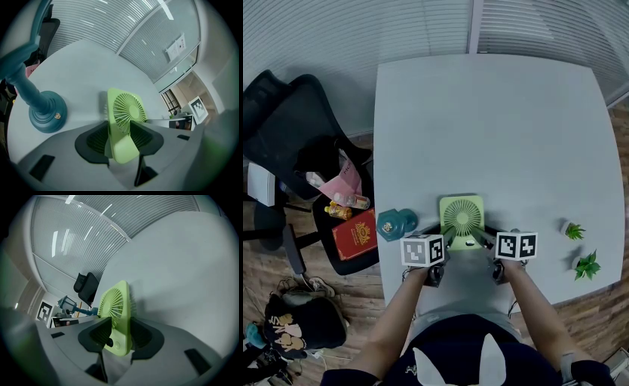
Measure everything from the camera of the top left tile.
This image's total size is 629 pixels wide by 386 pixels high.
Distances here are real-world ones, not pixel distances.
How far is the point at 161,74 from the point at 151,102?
1116mm

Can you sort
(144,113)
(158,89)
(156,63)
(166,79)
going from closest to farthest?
(144,113) < (156,63) < (166,79) < (158,89)

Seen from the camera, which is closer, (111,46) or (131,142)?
(131,142)

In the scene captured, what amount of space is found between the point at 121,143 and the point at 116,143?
1.0 centimetres

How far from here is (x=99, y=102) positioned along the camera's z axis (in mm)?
139

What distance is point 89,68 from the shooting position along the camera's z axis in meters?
0.184

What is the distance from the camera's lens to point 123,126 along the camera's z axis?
0.100 m

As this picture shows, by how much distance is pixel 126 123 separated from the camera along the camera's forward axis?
10.4cm

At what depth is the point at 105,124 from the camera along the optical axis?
0.083 metres

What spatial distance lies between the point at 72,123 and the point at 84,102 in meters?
0.050

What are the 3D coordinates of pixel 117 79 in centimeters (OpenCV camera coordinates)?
(-0.8, -7.0, 25.0)

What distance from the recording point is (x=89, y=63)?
0.200 metres

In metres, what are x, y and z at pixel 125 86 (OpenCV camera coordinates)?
(0.032, -0.037, 0.256)

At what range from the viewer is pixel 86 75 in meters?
0.158

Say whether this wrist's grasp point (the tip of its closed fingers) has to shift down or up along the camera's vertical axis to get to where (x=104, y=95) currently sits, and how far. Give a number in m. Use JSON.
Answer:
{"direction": "up", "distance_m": 0.051}

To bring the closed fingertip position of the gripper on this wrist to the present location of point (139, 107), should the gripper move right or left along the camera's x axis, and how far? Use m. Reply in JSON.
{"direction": "right", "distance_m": 0.043}

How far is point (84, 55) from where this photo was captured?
20.6 centimetres

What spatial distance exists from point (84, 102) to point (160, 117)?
0.418 meters

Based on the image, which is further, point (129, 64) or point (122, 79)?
point (129, 64)

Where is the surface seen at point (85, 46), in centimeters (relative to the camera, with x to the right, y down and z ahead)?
(-21.8, -31.4, 26.8)

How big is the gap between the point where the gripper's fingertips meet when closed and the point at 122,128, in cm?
1.6

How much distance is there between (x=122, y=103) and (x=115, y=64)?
0.308 m

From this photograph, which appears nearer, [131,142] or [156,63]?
[131,142]

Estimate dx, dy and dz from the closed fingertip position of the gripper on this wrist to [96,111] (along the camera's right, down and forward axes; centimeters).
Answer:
(-6.1, -1.5, 1.1)

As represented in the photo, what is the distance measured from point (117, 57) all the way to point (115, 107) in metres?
0.505

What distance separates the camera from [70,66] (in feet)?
0.450

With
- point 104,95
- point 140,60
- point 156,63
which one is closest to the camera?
point 104,95
